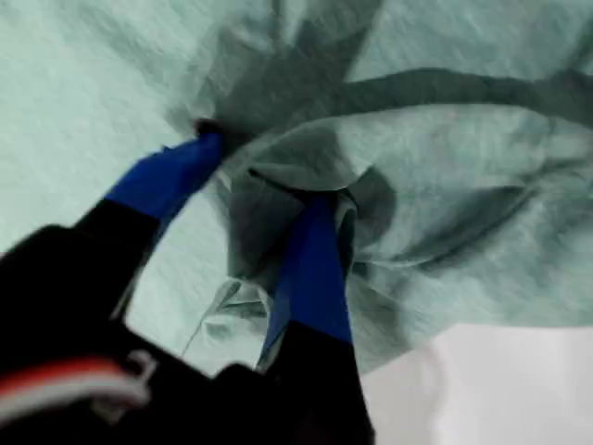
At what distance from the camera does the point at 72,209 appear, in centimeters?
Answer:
I'd estimate 22.0cm.
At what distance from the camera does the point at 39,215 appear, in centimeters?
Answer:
I'd estimate 23.2cm.
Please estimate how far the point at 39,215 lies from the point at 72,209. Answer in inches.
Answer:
Just about 1.0in.
